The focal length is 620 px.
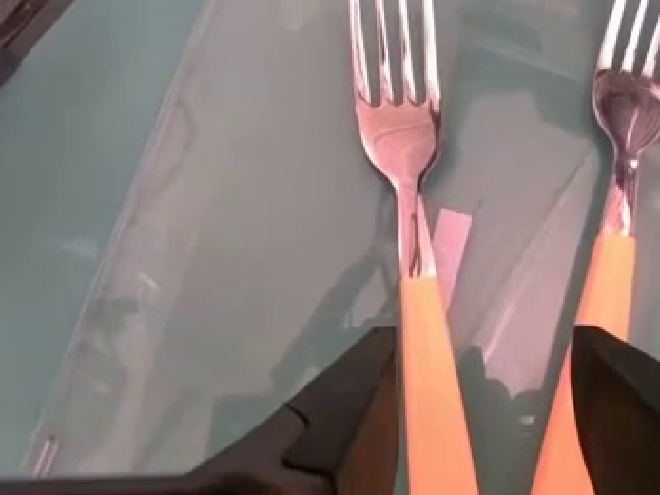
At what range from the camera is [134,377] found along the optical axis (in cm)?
17.4

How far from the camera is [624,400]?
7.7cm

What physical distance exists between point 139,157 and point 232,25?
0.05 meters

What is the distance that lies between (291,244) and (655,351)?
4.23 inches

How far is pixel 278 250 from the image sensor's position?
7.00 inches

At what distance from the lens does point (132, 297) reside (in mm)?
179

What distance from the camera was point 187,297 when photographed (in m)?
0.18

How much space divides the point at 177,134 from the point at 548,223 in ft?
0.36

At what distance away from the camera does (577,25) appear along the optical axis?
18.5 cm

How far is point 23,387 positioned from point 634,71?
19.4 cm

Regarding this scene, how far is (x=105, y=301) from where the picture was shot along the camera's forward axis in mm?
179

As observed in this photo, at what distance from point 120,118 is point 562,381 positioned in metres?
0.14

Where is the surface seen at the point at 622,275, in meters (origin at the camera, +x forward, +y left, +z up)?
(0.160, -0.080, -0.007)

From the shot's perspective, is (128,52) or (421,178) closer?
(421,178)

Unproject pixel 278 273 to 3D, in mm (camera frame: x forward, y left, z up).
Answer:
(176, 14, -7)

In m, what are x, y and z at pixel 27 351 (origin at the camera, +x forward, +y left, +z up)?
(0.178, 0.080, -0.028)

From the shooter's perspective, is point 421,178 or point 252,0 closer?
point 421,178

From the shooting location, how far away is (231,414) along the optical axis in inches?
6.68

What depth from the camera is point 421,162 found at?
171mm

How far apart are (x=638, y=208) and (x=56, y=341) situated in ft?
0.55
